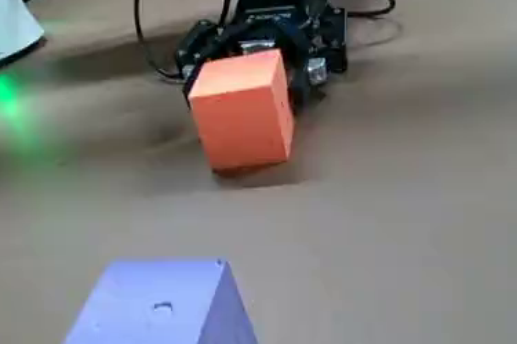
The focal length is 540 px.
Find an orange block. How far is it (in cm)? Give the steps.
Position in the image: (240, 103)
Edge pixels: (232, 58), (252, 165)
Size in the image = √((252 - 232)² + (165 - 58)²) = 109 px
True size ≈ 8.0 cm
Depth = focal length × true size / size in the image = 540 × 8.0 / 109 = 39.6 cm
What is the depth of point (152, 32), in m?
0.749
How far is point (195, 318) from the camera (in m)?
0.208
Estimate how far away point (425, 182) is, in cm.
32.4
